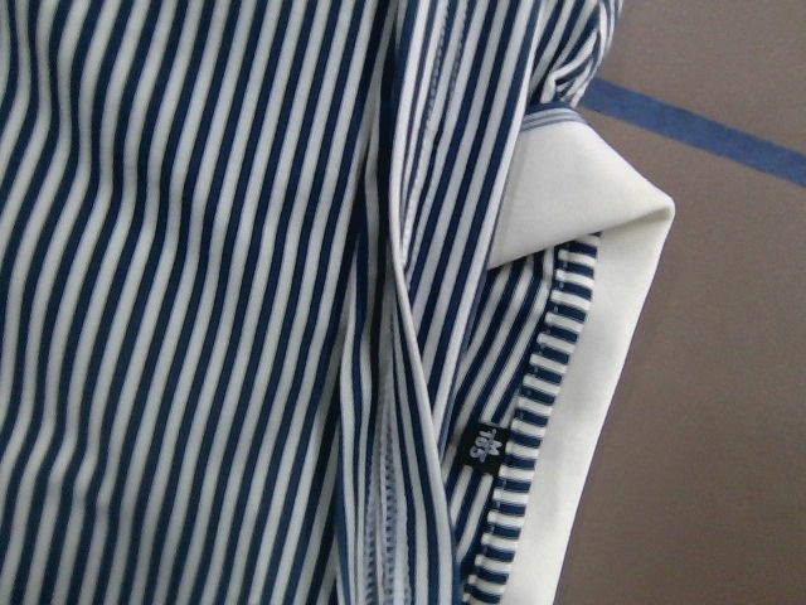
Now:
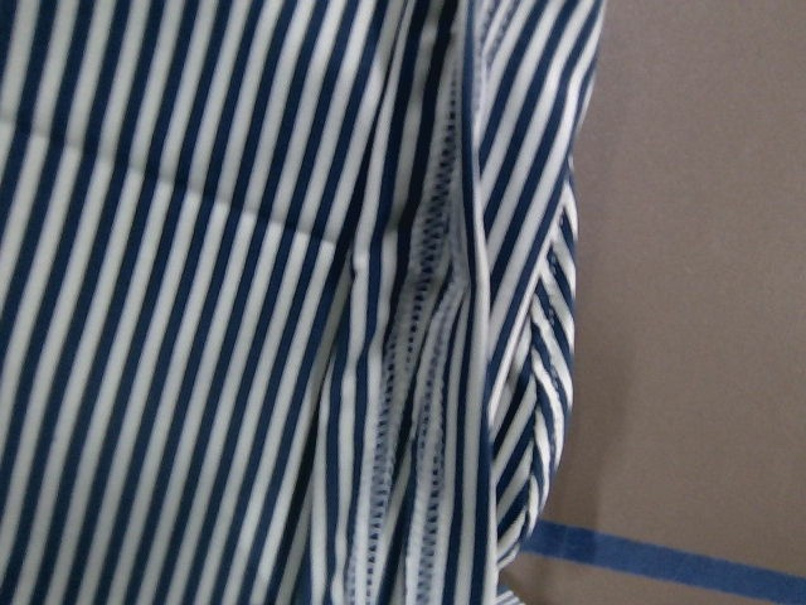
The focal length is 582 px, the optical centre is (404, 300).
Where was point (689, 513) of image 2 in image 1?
[736, 91]
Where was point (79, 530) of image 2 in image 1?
[224, 22]
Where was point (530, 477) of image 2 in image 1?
[600, 5]
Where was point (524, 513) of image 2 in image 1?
[596, 36]
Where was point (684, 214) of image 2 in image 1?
out of view
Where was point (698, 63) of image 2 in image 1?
out of view
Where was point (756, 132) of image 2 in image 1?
out of view
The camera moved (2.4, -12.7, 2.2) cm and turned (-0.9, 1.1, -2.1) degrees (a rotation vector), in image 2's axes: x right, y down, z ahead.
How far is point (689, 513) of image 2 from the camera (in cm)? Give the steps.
In image 1: (736, 91)
Lens distortion: small
Corrected for the turn = (736, 91) rotated by (0.9, -1.1, 2.1) degrees = (731, 95)
Parallax in y = 95 - 513 = -418 px
Pixels from centre = 95 - 300 = -205 px
Depth = (focal length · move down - pixels from centre · move ahead) / parallax = (582 · (-12.7) - (-205) · 2.2) / (-418) = (-7391.4 - (-451)) / (-418) = -6940.4 / (-418) = 16.6 cm
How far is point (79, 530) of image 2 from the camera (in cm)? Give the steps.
In image 1: (224, 22)
Lens distortion: small
Corrected for the turn = (224, 22) rotated by (0.9, -1.1, 2.1) degrees = (221, 2)
Parallax in y = 2 - 530 = -528 px
Pixels from centre = 2 - 300 = -298 px
Depth = (focal length · move down - pixels from centre · move ahead) / parallax = (582 · (-12.7) - (-298) · 2.2) / (-528) = (-7391.4 - (-655.6)) / (-528) = -6735.8 / (-528) = 12.8 cm
